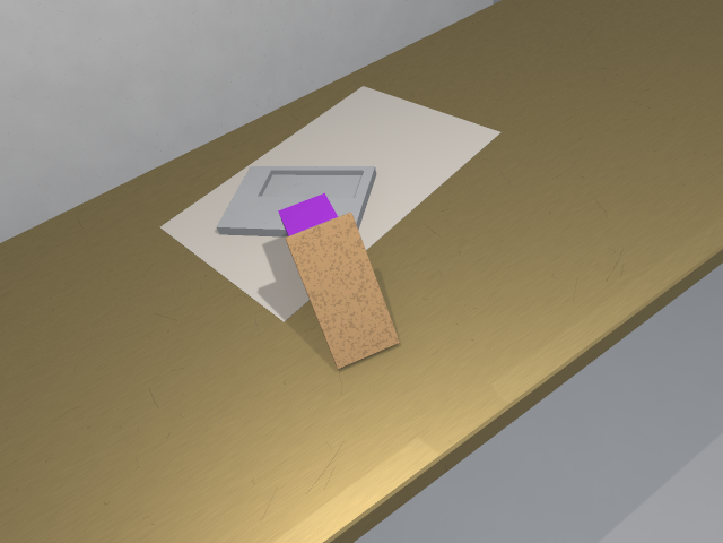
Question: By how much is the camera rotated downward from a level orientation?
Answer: 46 deg

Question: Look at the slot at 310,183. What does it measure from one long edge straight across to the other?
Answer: 44 mm

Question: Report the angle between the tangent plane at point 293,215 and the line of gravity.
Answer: 90 deg

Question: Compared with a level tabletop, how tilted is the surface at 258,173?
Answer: 0 deg

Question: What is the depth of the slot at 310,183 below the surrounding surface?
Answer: 6 mm

